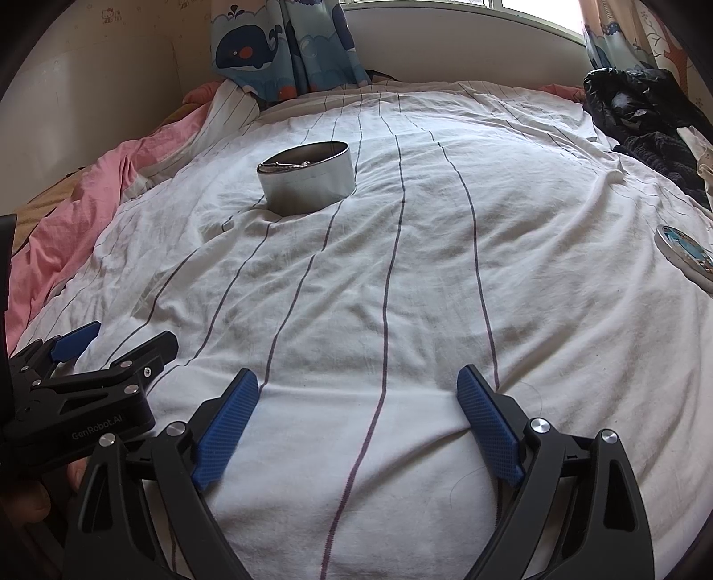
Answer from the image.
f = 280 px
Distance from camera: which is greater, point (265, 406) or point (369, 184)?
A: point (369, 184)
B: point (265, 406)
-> A
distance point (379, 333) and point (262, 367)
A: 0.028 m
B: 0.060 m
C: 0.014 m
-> B
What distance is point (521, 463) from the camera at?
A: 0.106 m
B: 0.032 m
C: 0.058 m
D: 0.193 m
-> C
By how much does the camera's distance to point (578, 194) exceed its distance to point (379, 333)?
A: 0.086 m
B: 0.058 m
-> B
